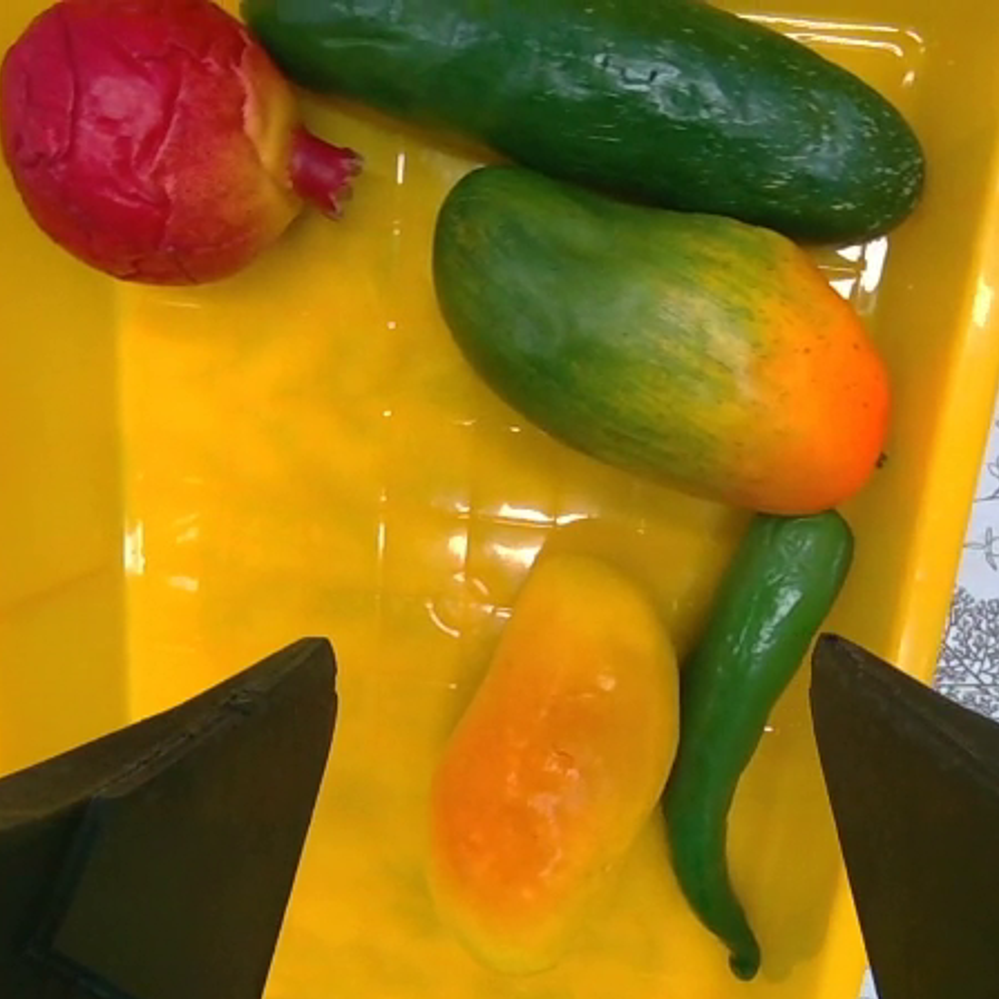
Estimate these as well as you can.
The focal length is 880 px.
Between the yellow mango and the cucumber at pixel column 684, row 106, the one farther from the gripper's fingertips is the cucumber.
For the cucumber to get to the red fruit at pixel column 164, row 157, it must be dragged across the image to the left.
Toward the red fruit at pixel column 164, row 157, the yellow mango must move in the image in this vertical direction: up.
